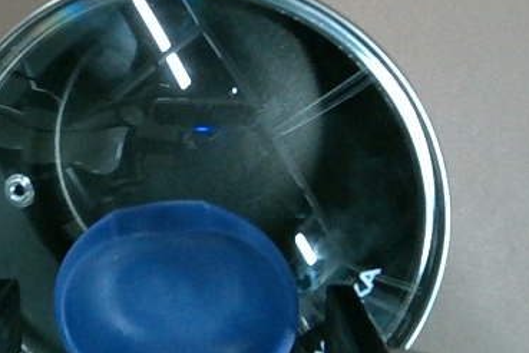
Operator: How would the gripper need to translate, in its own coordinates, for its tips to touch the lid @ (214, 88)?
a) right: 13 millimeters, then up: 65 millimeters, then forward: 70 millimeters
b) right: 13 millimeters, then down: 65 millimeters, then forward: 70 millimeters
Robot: a
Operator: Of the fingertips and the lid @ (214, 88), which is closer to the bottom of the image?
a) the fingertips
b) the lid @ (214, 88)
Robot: a
